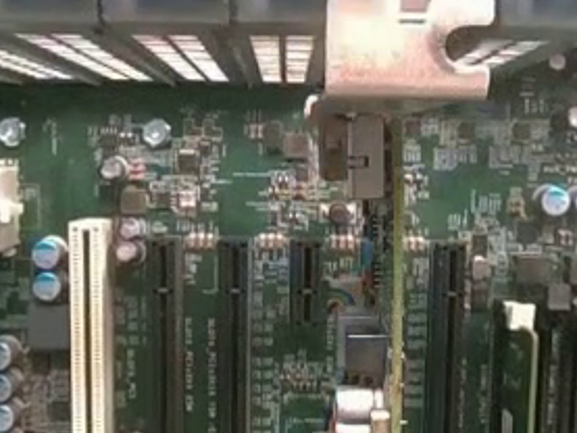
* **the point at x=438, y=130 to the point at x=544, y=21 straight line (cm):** 11
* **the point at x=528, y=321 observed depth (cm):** 22
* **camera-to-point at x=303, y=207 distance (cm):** 24
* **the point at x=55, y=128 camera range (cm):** 24
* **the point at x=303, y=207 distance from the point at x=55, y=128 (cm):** 7
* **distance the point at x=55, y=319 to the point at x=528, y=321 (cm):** 13
